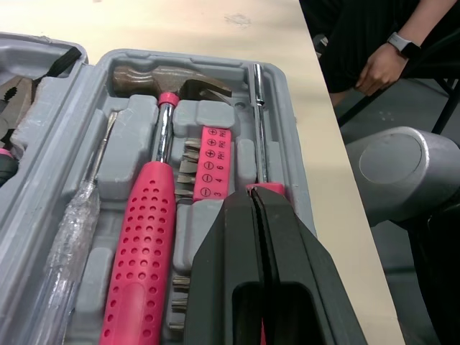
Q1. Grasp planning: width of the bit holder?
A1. 1.5 cm

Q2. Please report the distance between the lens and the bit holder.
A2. 13.5 cm

